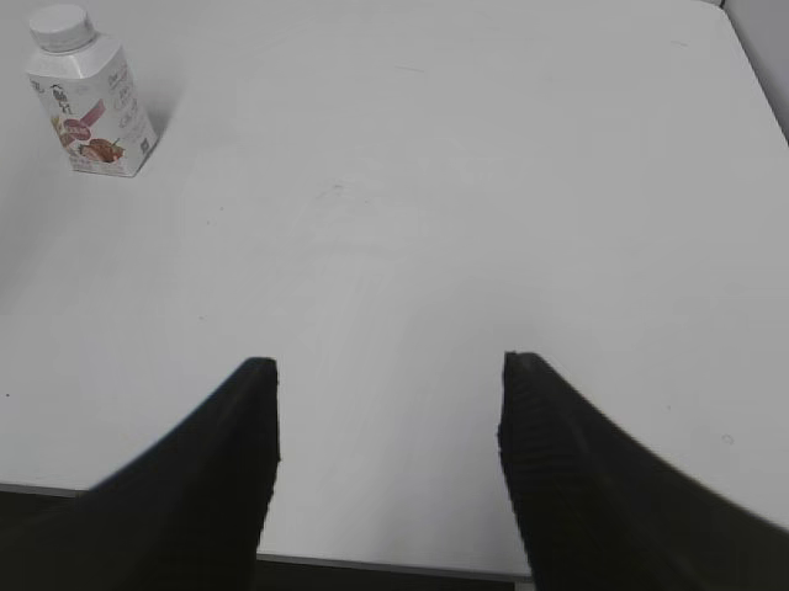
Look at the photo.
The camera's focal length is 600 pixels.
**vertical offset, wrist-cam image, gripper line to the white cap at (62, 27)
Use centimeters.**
up 5.5 centimeters

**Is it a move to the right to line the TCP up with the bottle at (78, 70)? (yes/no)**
no

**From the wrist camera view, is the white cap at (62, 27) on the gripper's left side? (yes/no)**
yes

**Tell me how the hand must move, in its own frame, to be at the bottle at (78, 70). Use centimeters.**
left 19.3 centimeters, up 3.0 centimeters and forward 31.3 centimeters

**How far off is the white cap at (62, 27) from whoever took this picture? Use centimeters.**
37.9 centimeters

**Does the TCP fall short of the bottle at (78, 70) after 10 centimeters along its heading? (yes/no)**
yes

